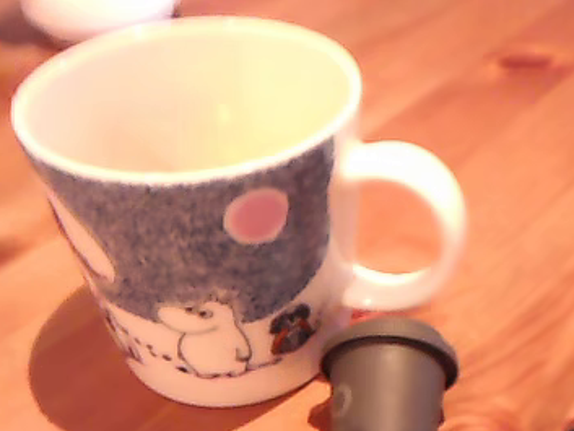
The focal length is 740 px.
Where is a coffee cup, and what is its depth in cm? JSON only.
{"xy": [184, 204], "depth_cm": 15.2}
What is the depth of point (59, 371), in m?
0.219
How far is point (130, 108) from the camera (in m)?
0.211
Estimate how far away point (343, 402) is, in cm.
17.9
